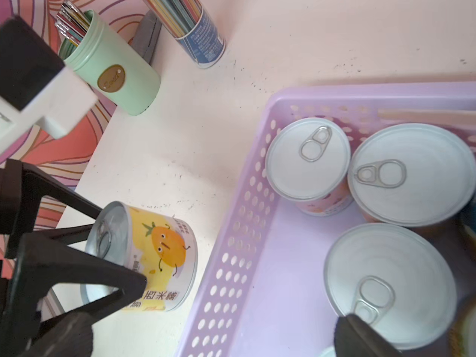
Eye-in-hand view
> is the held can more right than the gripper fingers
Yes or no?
No.
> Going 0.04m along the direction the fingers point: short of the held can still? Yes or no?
Yes.
